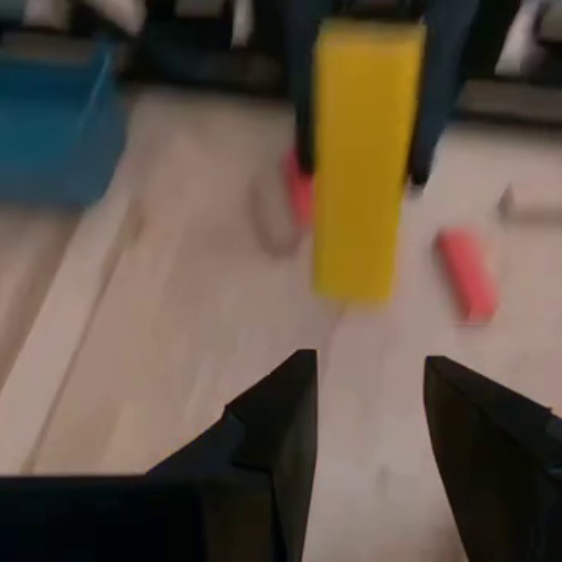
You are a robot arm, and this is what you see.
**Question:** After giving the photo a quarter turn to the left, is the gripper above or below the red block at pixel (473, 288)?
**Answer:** Below.

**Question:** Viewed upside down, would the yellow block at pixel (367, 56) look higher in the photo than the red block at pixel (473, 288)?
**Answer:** No.

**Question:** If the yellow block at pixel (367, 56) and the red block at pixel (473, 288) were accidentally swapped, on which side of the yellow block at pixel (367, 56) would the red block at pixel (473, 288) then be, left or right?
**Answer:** Left.

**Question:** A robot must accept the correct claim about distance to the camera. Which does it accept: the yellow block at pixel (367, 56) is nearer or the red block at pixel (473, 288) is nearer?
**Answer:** The yellow block is nearer.

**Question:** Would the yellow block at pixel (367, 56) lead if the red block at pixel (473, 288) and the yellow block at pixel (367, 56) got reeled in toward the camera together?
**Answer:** Yes.

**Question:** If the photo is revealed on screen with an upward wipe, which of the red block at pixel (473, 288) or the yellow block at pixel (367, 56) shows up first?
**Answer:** The red block.

